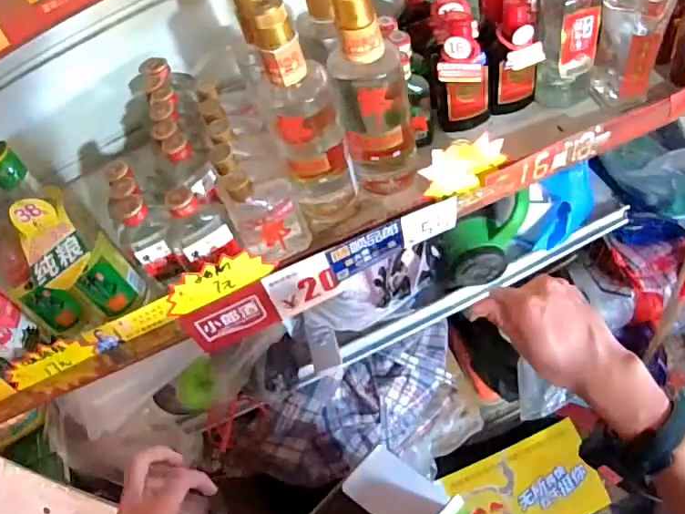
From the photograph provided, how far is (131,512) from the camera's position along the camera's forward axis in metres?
0.385

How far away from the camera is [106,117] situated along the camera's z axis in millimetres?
723

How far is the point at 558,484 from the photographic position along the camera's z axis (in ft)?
4.120

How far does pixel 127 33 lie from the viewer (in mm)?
638

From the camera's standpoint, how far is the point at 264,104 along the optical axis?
1.744 ft

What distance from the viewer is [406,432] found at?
1024mm

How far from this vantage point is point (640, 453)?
15.30 inches

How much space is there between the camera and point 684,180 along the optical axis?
92.8 centimetres

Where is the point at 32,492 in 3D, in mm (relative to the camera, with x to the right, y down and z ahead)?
(-471, 356, 708)

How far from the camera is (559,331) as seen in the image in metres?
0.430
